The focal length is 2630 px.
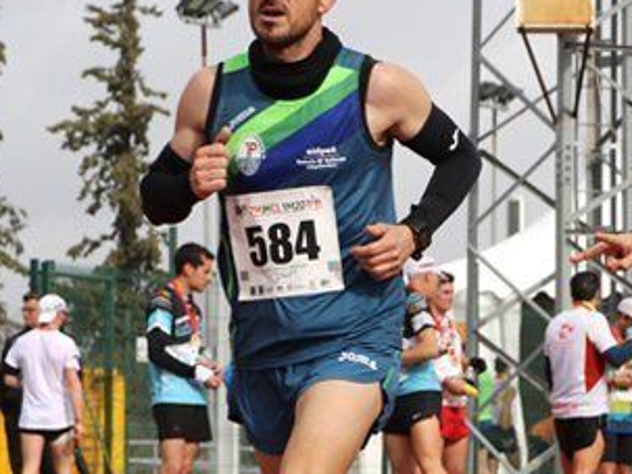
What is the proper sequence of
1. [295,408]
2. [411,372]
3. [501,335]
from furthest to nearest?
[501,335] > [411,372] > [295,408]

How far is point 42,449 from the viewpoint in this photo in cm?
2213

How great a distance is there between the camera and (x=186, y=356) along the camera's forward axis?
57.6ft

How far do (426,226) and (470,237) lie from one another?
59.5ft

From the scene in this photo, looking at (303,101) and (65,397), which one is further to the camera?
(65,397)

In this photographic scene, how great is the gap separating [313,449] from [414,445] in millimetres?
10230

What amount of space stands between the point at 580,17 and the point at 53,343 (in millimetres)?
5974

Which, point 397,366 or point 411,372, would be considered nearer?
point 397,366

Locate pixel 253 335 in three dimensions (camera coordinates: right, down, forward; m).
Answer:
(-0.17, 0.27, 7.18)

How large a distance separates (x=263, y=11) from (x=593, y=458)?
12210 millimetres

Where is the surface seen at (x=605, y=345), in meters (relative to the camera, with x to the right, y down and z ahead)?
(2.08, 0.78, 18.84)

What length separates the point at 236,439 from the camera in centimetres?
2900

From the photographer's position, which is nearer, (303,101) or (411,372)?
(303,101)

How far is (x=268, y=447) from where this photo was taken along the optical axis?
7178 mm

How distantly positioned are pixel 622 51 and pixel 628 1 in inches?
21.0

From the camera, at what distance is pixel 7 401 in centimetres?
2259

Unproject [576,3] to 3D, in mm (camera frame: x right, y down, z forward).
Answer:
(2359, -2114, 23864)

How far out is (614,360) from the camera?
61.7ft

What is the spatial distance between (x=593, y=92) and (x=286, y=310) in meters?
17.8

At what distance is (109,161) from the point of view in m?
52.0

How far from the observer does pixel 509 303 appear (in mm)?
25932

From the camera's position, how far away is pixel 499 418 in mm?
30044

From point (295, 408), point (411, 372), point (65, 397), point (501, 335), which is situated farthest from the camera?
point (501, 335)
